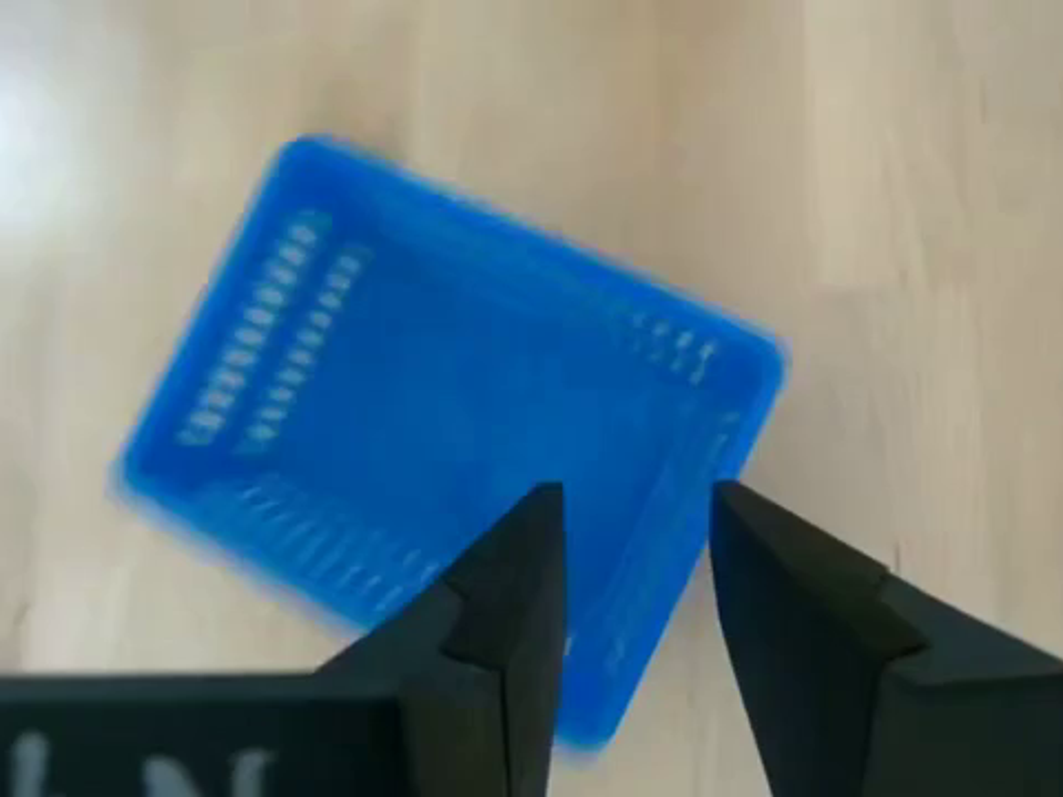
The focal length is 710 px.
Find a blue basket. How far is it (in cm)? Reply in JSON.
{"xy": [432, 364], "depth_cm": 24.8}
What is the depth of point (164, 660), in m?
0.247
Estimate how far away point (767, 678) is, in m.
0.081
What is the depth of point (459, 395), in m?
0.245
